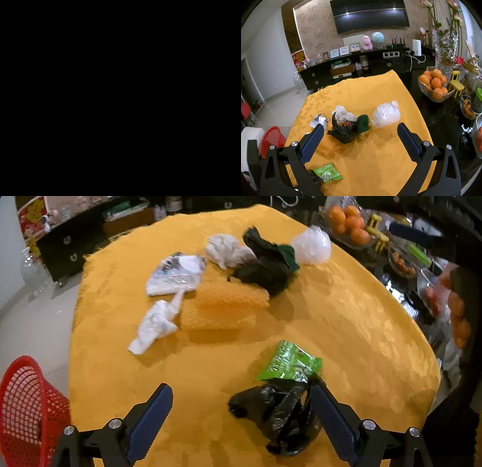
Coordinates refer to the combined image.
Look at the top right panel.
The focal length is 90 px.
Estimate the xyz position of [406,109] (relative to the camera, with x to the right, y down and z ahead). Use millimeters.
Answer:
(156, 36, 288)

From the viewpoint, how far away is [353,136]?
0.824 ft

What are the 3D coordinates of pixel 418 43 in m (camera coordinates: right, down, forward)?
(0.792, -0.762, 0.925)

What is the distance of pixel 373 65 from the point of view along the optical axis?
1.151 meters

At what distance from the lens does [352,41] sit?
1344mm

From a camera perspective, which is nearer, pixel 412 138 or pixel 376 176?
pixel 412 138

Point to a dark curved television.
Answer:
(370, 14)

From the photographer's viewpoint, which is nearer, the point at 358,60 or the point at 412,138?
the point at 412,138

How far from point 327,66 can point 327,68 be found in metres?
0.030

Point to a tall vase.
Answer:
[444,45]

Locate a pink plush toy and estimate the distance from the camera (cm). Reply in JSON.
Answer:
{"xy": [367, 42], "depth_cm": 104.3}

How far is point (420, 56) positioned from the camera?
3.350ft

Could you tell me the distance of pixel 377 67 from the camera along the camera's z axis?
3.826ft

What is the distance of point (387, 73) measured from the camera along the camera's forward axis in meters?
0.545

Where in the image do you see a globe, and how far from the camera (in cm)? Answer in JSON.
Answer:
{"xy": [377, 38], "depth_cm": 105.8}

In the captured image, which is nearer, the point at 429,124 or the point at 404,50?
the point at 429,124

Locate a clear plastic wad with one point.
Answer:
(386, 114)

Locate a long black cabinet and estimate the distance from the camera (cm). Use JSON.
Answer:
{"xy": [376, 64], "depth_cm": 114.1}

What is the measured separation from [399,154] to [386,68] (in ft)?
3.773

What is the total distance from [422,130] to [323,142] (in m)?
0.276

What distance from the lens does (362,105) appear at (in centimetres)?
36.2

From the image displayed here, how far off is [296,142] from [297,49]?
197.5 cm

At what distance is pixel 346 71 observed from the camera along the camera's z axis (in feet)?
4.247
